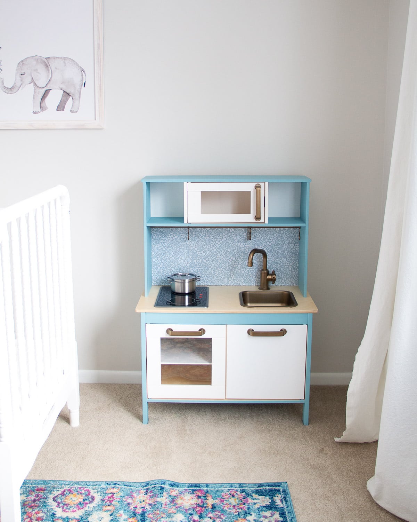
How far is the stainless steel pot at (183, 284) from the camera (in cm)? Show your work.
Endpoints: (167, 279), (200, 278)
Physical span: about 17.4 cm
Span in the image = sqrt((200 - 167)^2 + (279 - 278)^2) = 33 px
Focal length: about 510 px
Depth = focal length * physical span / span in the image = 510 * 17.4 / 33 = 268.9 cm
